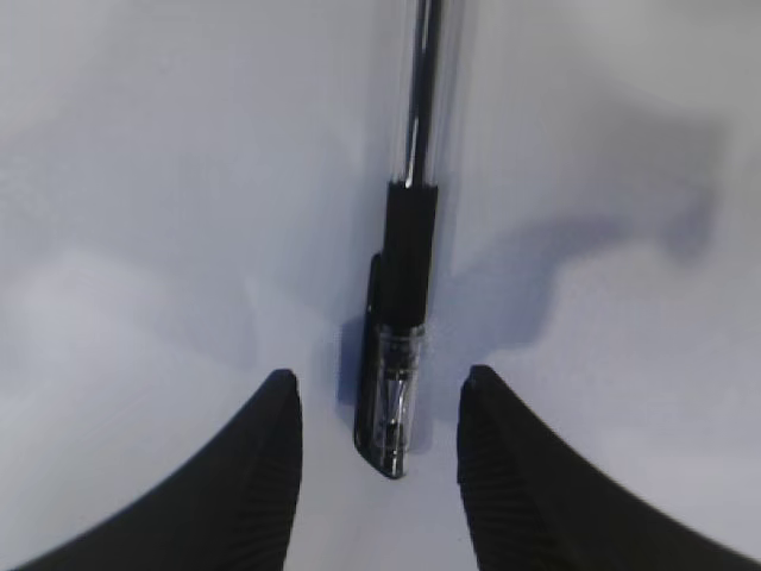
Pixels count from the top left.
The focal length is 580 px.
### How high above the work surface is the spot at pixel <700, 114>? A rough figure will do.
About 0 centimetres.

